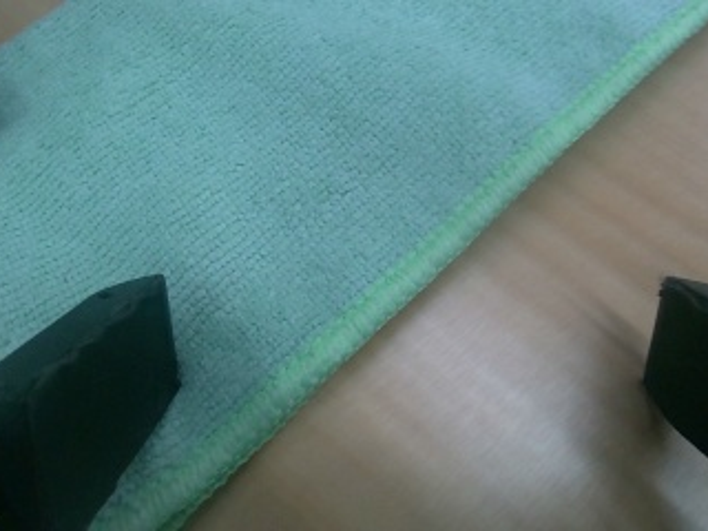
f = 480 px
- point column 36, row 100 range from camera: 4 inches
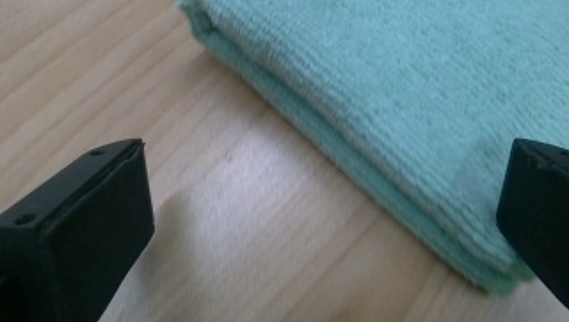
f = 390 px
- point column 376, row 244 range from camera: 4 inches
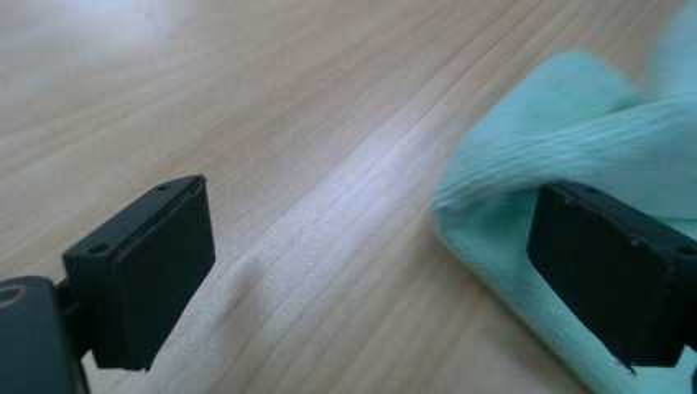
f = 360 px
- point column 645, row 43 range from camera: 8 inches
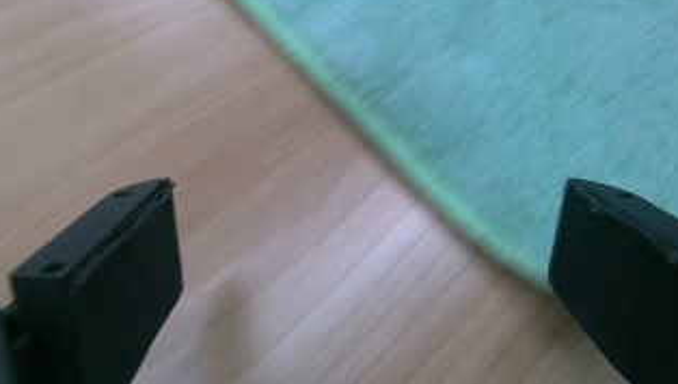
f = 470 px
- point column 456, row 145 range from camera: 5 inches
